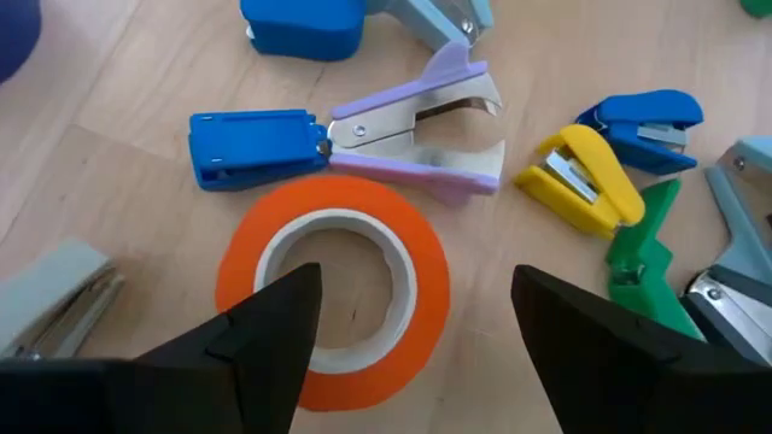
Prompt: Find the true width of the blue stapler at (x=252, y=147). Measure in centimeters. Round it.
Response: ~2 cm.

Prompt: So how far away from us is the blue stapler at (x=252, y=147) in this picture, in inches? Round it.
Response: ~4 in.

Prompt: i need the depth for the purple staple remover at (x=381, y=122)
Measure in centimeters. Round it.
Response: ~13 cm.

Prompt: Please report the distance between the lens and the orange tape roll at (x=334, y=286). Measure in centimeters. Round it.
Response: ~13 cm.

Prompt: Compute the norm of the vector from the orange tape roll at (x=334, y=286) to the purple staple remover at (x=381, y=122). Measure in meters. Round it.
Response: ~0.05 m.

